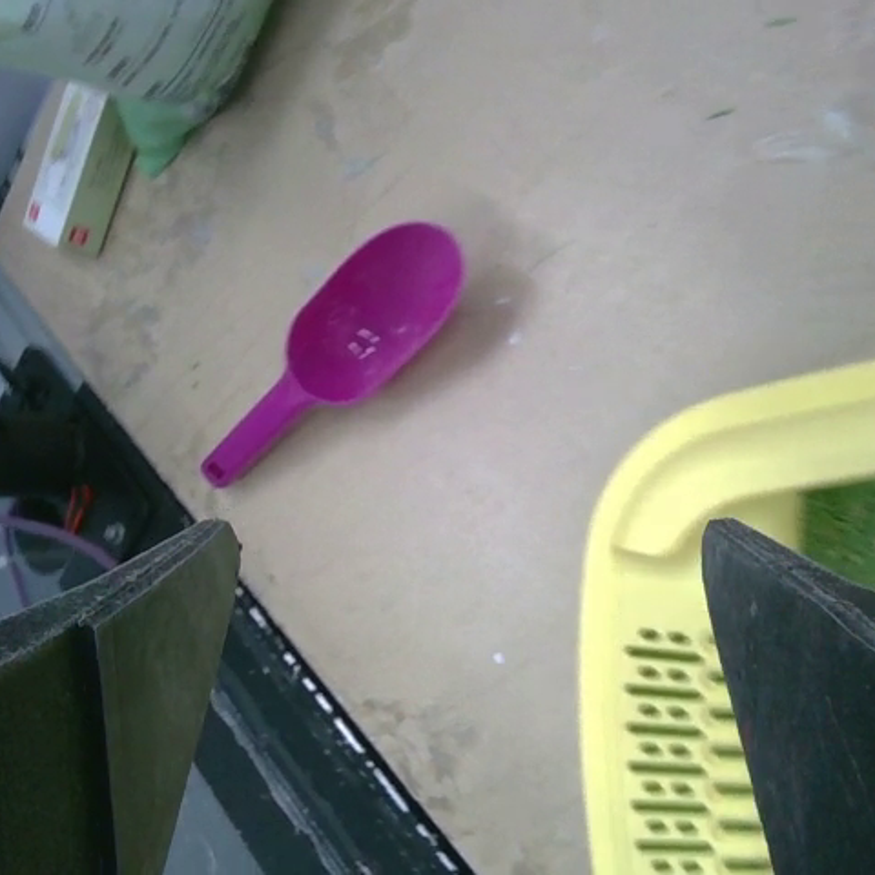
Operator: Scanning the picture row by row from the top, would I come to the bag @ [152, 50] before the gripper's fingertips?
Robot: yes
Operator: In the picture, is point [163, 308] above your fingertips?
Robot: yes
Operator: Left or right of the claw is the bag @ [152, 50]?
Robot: left
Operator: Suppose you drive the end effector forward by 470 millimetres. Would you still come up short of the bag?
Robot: no
